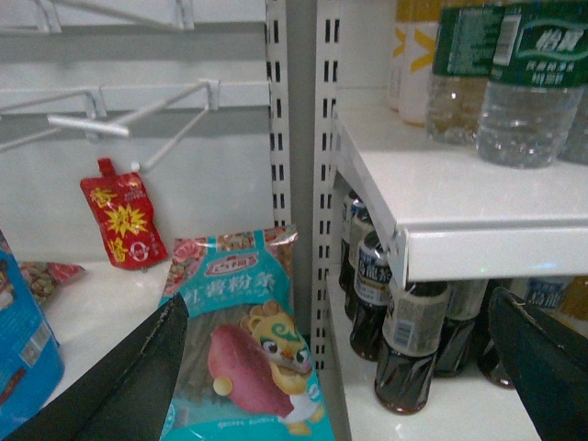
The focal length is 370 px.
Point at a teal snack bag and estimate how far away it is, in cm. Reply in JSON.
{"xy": [248, 385], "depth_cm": 35.6}
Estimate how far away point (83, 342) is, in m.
0.46
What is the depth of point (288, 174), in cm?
57.5
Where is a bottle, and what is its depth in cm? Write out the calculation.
Location: (413, 322)
Opposite edges: (381, 340), (436, 350)
Size in the image = sqrt((436 - 381)**2 + (350 - 340)**2) = 56 px
Actual size ~ 5.5 cm
Depth = focal length * actual size / size in the image = 370 * 5.5 / 56 = 36.3 cm
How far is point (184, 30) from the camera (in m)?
0.45
